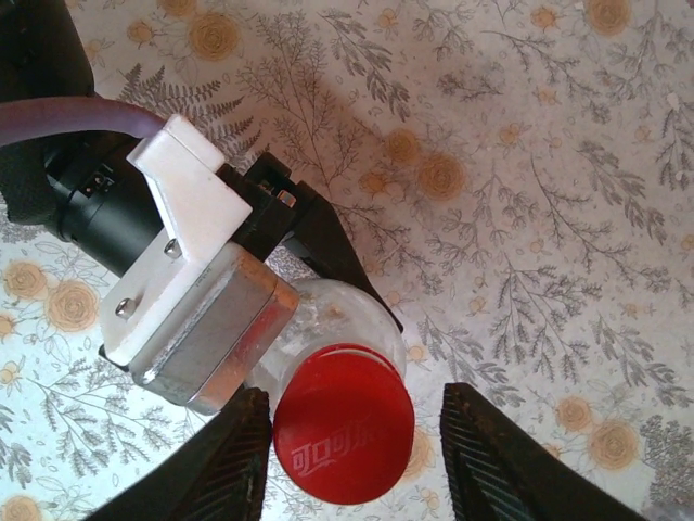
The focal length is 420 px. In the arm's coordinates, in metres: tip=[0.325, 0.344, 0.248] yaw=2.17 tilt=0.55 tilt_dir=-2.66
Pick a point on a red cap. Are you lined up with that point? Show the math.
Red cap: at (344, 424)
Going straight down, the gripper lands at: (357, 405)
Gap right in the picture ≈ -0.003 m
Gap up in the picture ≈ -0.001 m
Picture right, in the arm's axes = (cos(yaw), sin(yaw)) = (cos(2.17), sin(2.17)) = (-0.564, 0.826)
Picture up, in the arm's axes = (-sin(yaw), cos(yaw)) = (-0.826, -0.564)
Move = gap right * picture right + gap up * picture up = -0.003 * (-0.564, 0.826) + (-0.001) * (-0.826, -0.564) = (0.003, -0.002) m
Target = tip + move = (0.325, 0.344) + (0.003, -0.002) = (0.328, 0.342) m
Length of the move = sqrt(0.003^2 + (-0.002)^2) = 0.004 m
Lined up (within 0.02 m)? 0.004 < 0.02, so yes
